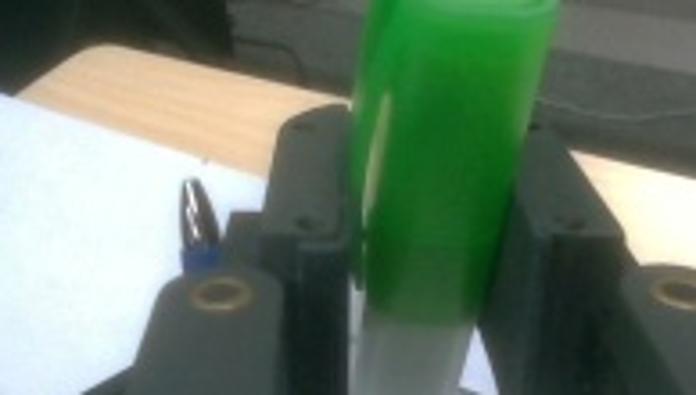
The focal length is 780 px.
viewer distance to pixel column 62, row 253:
37.1 cm
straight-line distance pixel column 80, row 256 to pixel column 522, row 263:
32.3 cm
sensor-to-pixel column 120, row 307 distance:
34.1 cm
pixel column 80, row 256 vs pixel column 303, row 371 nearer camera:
pixel column 303, row 371
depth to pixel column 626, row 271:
7.5 cm
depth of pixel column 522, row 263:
7.9 cm
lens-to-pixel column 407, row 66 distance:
7.5 cm
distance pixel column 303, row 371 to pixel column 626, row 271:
3.3 cm
